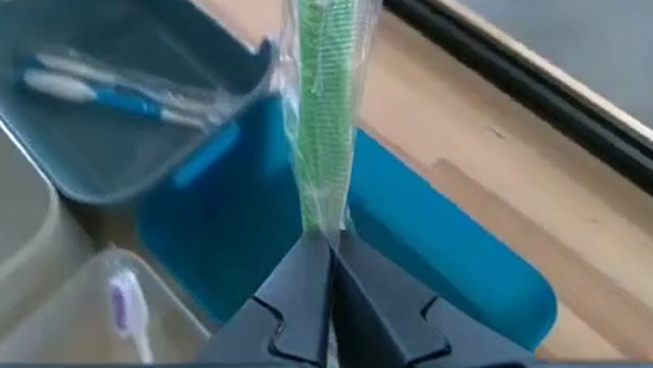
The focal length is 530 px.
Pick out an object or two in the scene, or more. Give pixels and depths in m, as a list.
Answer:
- blue bin (421,249): 0.321 m
- blue toothbrush (103,94): 0.355 m
- wrapped handle (326,126): 0.104 m
- grey bin (105,53): 0.377 m

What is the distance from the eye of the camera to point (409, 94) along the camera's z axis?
1.237 ft

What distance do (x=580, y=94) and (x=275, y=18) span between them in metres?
0.222

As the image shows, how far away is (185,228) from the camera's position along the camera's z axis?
317 millimetres

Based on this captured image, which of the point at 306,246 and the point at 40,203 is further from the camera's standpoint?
the point at 40,203

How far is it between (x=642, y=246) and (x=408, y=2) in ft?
0.734

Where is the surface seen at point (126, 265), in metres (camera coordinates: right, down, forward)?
(-0.099, 0.040, 0.256)

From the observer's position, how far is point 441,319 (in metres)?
0.070

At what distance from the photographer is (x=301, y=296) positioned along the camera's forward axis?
0.075 m

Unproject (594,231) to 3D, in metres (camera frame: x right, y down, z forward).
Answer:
(0.163, 0.028, 0.338)

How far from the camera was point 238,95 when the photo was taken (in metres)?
0.357

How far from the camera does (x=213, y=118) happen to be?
350 millimetres

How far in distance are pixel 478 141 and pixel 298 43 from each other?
10.99 inches

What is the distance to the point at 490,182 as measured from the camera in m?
0.351

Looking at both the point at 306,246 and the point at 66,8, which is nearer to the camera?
the point at 306,246

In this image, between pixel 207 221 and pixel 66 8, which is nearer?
pixel 207 221

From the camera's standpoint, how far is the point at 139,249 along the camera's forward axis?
1.008ft

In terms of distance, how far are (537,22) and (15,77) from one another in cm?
143.0
